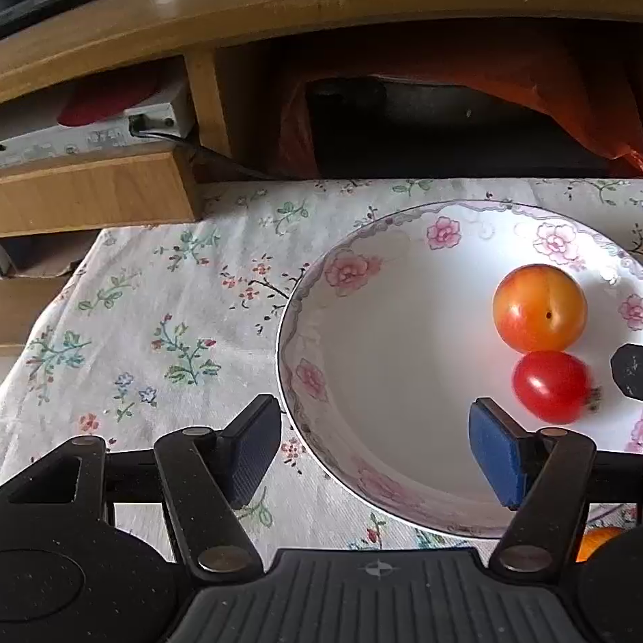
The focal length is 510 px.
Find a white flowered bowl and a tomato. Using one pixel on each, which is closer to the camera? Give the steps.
White flowered bowl: pixel (388, 342), depth ~ 24.6 cm
Tomato: pixel (540, 311), depth ~ 21.1 cm
Depths: 21.1 < 24.6
Closer: tomato
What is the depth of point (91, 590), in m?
0.048
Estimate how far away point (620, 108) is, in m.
0.449
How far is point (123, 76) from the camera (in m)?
0.359
